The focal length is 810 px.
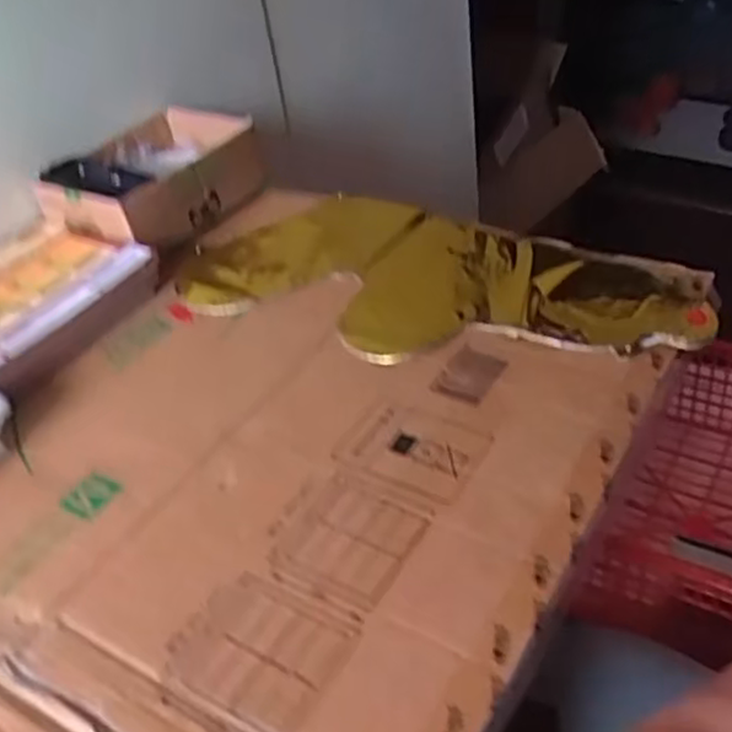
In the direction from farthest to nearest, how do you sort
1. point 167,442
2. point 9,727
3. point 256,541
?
point 167,442 > point 256,541 > point 9,727

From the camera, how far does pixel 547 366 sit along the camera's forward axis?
0.599 meters

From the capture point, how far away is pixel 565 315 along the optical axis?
2.071 ft

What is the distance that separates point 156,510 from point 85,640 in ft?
0.310

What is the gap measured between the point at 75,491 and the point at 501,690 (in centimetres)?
30.8

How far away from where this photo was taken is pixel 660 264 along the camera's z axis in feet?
2.259

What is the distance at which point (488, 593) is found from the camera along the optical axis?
451mm

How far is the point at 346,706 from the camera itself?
40.8cm

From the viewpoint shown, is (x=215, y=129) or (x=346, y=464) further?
(x=215, y=129)

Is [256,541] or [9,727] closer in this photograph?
[9,727]

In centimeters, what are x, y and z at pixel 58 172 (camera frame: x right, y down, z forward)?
(-29.8, -18.8, 80.3)

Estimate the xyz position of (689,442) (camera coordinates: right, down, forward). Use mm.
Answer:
(435, 103, 1061)

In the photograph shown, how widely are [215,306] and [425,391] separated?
221 millimetres

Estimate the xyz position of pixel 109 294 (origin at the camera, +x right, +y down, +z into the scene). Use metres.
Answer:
(-0.217, -0.061, 0.699)

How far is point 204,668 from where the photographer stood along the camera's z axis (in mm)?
434

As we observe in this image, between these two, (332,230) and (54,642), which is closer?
(54,642)

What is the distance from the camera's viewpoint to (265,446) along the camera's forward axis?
0.557m

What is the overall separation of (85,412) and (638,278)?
45.1cm

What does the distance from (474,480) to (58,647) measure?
0.260m

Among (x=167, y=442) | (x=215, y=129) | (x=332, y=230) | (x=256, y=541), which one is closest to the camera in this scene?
(x=256, y=541)

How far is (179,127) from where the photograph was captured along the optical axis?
35.55 inches

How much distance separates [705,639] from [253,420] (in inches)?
22.46

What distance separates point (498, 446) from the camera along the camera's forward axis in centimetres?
54.1
